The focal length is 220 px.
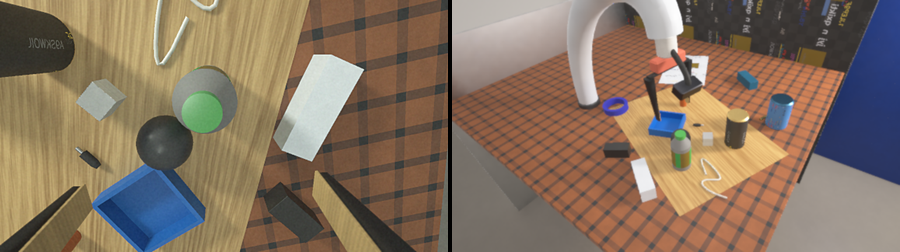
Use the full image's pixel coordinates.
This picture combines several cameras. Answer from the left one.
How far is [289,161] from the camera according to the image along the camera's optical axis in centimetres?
31.9

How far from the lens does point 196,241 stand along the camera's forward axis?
14.06 inches

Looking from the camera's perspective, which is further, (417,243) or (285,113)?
(417,243)

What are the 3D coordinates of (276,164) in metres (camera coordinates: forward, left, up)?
(0.320, -0.076, -0.056)

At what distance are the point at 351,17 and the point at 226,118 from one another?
0.676 ft

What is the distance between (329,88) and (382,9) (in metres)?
0.121

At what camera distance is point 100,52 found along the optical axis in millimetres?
267

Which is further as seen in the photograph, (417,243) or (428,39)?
(417,243)

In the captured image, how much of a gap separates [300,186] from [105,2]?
349 millimetres

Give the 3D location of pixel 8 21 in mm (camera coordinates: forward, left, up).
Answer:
(180, 174, 84)

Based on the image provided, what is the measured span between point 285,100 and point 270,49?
0.069 m

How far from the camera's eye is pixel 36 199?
0.325 metres

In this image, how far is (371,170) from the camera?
12.90 inches

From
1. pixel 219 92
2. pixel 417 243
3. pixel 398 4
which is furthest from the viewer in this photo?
pixel 417 243

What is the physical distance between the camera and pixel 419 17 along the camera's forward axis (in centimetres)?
26.6

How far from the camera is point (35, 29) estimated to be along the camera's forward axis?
0.205 metres

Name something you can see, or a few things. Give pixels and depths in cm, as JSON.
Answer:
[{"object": "tray", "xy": [150, 208], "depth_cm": 33.2}, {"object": "block", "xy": [316, 105], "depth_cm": 25.0}, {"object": "plug", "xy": [88, 157], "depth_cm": 29.6}, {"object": "ball", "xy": [164, 143], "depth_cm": 23.6}, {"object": "cube", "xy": [100, 98], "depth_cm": 25.1}, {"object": "bottle", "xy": [202, 102], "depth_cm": 16.0}]

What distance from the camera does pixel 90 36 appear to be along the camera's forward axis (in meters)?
0.261
